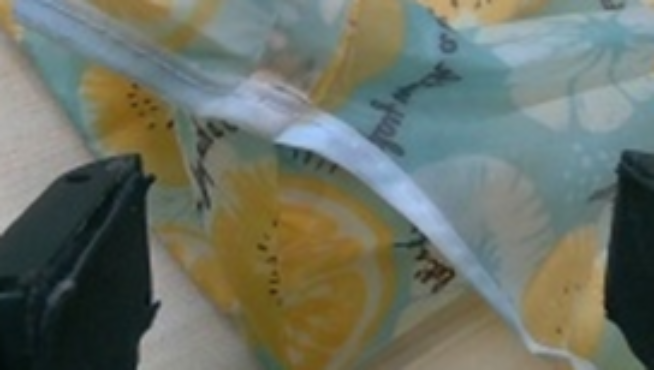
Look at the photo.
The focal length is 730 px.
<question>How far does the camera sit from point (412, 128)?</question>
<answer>12.7 cm</answer>
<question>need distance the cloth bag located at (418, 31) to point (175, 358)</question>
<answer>8.4 cm</answer>
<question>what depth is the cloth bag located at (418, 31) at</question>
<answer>12.1 cm</answer>
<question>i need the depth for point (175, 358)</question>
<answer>15.2 cm</answer>
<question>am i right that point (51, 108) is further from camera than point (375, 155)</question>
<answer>yes</answer>
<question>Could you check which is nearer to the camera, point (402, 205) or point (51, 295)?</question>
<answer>point (51, 295)</answer>
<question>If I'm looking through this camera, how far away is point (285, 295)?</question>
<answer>13.3 cm</answer>
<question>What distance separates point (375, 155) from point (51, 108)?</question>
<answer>8.7 cm</answer>
